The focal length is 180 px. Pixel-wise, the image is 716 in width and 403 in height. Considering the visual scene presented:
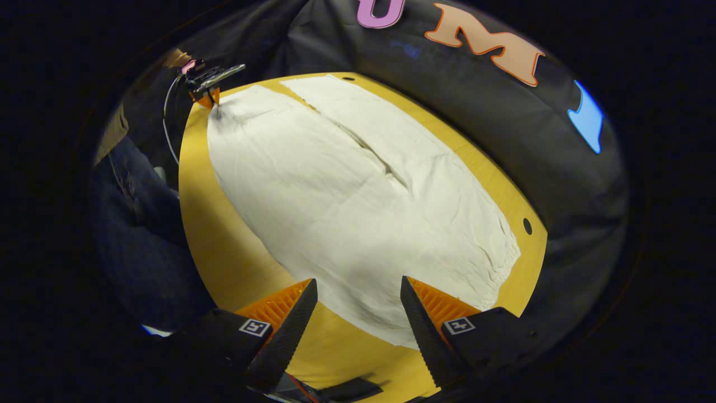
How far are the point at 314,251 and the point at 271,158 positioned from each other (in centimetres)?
18.2

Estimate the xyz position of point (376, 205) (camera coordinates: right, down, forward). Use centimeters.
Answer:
(2.5, -0.1, 24.3)

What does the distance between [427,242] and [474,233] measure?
9.9 cm

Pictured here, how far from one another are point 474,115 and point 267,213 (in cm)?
61.4

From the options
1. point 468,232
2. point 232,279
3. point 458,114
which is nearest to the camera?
point 232,279

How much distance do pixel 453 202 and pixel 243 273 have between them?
330 mm

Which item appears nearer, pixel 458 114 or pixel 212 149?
pixel 212 149

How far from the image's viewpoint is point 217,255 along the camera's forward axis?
169 millimetres

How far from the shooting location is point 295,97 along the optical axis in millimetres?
379

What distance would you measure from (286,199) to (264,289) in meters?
0.134

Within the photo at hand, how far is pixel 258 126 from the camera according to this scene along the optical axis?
29.7cm

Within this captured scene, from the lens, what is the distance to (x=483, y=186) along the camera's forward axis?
32.1 centimetres

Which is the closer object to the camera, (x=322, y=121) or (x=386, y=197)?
(x=386, y=197)

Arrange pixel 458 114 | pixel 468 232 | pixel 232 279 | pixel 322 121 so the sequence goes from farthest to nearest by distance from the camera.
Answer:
1. pixel 458 114
2. pixel 322 121
3. pixel 468 232
4. pixel 232 279

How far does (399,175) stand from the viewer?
0.912 ft

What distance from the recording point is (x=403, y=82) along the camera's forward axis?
0.498 m

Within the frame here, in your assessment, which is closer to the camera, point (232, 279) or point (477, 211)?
point (232, 279)

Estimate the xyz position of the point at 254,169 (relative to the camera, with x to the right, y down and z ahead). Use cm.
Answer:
(-16.4, -6.5, 24.1)

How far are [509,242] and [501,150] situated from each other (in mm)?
339

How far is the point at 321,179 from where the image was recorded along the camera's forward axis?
25.1cm

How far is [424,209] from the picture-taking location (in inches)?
9.88

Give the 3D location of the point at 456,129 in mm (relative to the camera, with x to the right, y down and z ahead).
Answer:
(314, -280, 465)

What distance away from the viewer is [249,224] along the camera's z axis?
0.660ft
